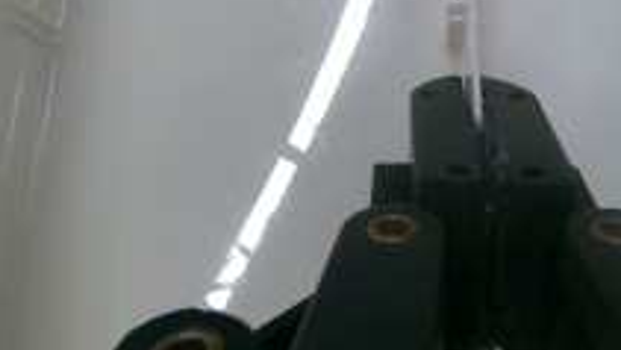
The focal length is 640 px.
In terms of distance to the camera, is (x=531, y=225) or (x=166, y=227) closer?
(x=531, y=225)

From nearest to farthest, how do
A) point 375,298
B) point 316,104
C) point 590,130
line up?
point 375,298, point 590,130, point 316,104

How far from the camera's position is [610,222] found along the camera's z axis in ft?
0.255

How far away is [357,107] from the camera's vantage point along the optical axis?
18.4 cm

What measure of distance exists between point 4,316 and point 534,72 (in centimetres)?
16.0

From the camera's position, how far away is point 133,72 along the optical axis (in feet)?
0.661

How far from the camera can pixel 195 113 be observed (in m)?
0.195

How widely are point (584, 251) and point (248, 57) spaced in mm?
139

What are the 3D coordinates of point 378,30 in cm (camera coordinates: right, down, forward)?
(2.0, -4.2, 18.6)

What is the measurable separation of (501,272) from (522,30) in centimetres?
10.9

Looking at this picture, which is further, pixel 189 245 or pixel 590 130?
pixel 189 245

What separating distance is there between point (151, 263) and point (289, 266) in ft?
0.129

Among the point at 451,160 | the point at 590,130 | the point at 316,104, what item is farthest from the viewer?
the point at 316,104

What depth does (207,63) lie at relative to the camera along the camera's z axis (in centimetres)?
19.7

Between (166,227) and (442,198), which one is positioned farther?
(166,227)

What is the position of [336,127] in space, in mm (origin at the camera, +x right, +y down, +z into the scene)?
(8, -14, 185)

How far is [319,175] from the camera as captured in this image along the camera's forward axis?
184 mm

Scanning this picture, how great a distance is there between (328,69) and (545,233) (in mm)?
114

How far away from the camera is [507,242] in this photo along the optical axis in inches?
3.34

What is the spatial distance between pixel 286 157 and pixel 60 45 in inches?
3.12

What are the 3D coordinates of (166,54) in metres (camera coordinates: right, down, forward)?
(-0.042, -0.036, 0.200)

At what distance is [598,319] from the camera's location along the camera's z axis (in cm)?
6.6

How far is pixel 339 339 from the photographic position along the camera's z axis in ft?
0.208
